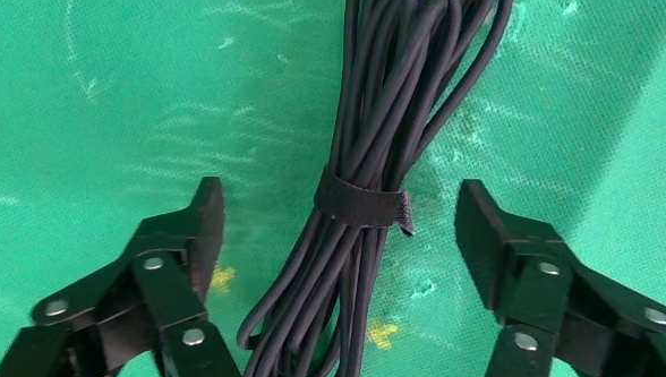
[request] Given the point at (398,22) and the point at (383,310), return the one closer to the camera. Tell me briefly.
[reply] Looks like the point at (398,22).
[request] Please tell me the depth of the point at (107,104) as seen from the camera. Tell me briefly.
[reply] Estimated at 165 mm.
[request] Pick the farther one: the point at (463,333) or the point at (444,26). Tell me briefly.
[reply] Farther: the point at (463,333)
